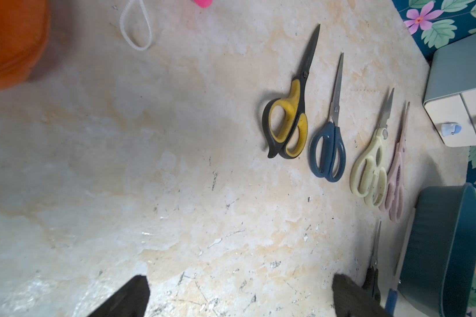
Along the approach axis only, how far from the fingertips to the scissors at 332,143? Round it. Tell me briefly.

About 0.18m, forward only.

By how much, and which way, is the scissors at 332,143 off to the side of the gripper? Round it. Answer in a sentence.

It comes to 0.11m to the right.

